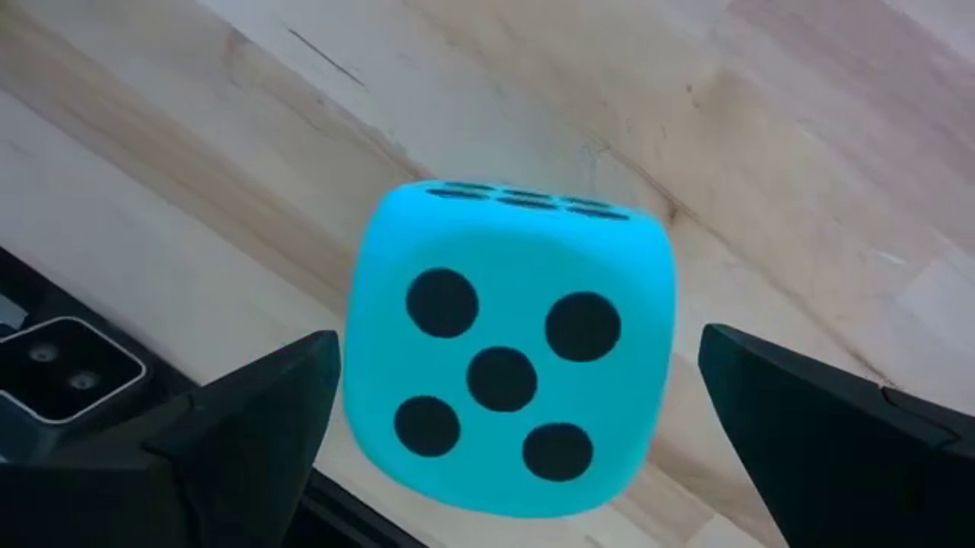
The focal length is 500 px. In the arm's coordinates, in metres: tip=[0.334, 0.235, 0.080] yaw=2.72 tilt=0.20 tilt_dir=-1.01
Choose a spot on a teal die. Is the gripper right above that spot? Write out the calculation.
Teal die: pixel (509, 329)
Spot straight below the gripper: (536, 347)
Error right in the picture ≈ -0.006 m
Error up in the picture ≈ 0.004 m
Picture right, in the arm's axes = (cos(yaw), sin(yaw)) = (cos(2.72), sin(2.72)) = (-0.912, 0.409)
Picture up, in the arm's axes = (-sin(yaw), cos(yaw)) = (-0.409, -0.912)
Move = error right × picture right + error up × picture up = -0.006 × (-0.912, 0.409) + 0.004 × (-0.409, -0.912) = (0.004, -0.006) m
New position = tip + move = (0.334, 0.235) + (0.004, -0.006) = (0.338, 0.229) m
Length of the move = √(0.004² + (-0.006)²) = 0.007 m
Lined up (within 0.02 m)? 0.007 < 0.02, so yes
